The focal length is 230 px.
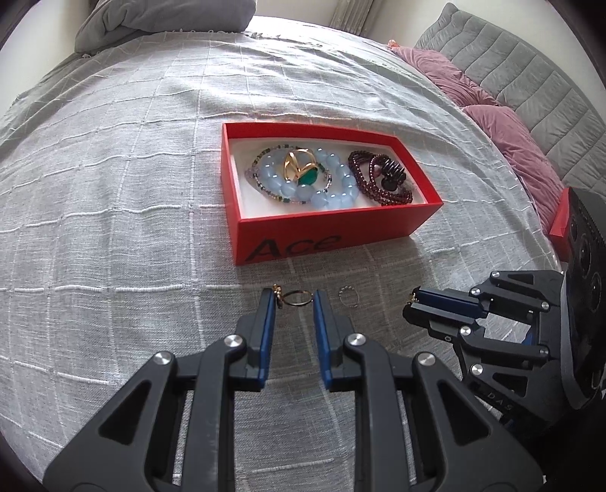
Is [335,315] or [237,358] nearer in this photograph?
[237,358]

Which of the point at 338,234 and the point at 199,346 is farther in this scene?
the point at 338,234

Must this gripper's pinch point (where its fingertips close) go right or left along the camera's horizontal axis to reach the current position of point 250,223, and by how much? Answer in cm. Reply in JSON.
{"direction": "left", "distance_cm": 2.2}

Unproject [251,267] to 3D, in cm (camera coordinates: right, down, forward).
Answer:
(-3.0, 2.1, 16.8)

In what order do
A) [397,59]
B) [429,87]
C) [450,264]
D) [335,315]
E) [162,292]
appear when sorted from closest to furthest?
1. [335,315]
2. [162,292]
3. [450,264]
4. [429,87]
5. [397,59]

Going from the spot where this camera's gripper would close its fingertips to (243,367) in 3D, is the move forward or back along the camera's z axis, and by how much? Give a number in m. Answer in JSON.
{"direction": "back", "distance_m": 0.060}

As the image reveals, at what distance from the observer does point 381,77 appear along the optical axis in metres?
0.53

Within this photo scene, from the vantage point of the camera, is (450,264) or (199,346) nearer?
(199,346)

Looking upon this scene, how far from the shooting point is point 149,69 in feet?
0.96

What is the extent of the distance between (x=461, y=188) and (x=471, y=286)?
0.19m

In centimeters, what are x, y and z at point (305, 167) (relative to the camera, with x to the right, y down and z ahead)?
(0.8, -4.8, 15.6)

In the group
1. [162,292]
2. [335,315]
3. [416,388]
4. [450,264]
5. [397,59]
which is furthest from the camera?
[397,59]

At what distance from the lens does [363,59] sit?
1.811 feet

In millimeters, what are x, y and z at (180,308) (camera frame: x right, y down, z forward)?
(-76, 47, 140)

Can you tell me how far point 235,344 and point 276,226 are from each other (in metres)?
0.07

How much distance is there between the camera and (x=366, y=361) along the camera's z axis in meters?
0.07

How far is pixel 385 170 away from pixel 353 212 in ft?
0.27

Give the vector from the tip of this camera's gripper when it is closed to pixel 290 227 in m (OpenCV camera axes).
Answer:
(-0.001, -0.041, 0.006)

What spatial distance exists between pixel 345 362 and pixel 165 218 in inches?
6.52

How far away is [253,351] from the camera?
0.07 meters

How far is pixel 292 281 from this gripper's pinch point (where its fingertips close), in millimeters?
39

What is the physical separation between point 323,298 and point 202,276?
9.1cm

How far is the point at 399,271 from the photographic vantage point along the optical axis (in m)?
0.20

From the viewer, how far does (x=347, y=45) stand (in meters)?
0.72

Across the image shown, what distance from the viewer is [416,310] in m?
0.14

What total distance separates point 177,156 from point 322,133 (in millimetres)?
143

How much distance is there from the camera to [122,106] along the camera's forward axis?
0.741ft
